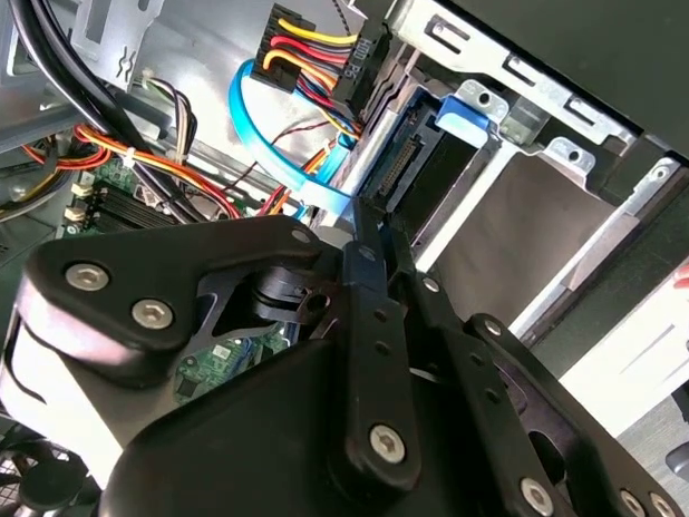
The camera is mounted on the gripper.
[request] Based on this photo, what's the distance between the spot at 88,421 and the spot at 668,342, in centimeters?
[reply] I get 44 cm.
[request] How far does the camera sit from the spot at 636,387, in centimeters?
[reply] Depth: 40 cm.
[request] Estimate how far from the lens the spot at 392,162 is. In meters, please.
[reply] Around 0.16 m.
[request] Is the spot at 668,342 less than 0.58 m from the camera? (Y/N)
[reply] Y
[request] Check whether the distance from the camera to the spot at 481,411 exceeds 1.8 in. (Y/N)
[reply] Y
